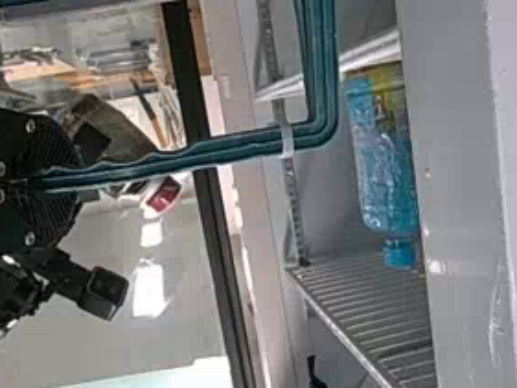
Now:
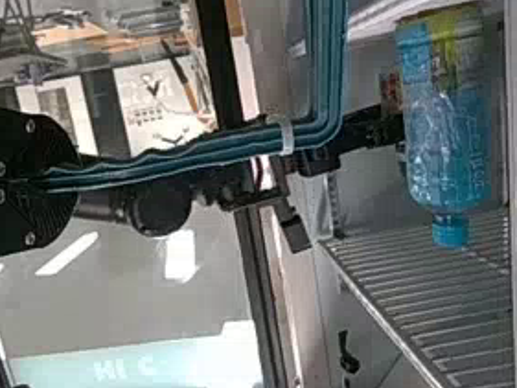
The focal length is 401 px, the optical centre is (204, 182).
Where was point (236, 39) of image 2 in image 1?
[205, 77]
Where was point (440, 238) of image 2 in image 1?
[390, 259]
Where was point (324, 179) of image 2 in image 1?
[289, 209]
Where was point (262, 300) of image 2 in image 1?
[231, 329]
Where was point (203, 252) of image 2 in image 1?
[174, 284]
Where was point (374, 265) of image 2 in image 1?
[336, 290]
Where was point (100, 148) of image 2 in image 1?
hidden
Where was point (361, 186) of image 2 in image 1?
[322, 215]
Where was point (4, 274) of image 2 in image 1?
out of view
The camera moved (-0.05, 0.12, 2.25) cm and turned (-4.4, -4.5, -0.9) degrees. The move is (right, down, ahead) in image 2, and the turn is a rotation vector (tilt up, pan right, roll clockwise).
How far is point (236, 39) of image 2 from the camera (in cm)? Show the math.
Same point in image 1: (205, 77)
Lens distortion: small
With the camera's turn undone = (205, 77) rotated by (4.4, 4.5, 0.9) degrees = (239, 43)
Shift in y = 43 - 39 = 4 px, too small to triangulate
Depth ~ 59.2 cm
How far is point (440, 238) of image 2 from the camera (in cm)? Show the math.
Same point in image 1: (390, 259)
Lens distortion: small
With the camera's turn undone = (390, 259) rotated by (4.4, 4.5, 0.9) degrees = (426, 233)
Shift in x = 426 - 440 = -14 px
Pixels from centre = 426 - 204 = 222 px
Depth = (focal length * move right - pixels from centre * move ahead) / shift = (401 * (-0.05) - 222 * 2.25) / (-14) = (-20.05 - 499.5) / (-14) = -519.55 / (-14) = 37.1 cm
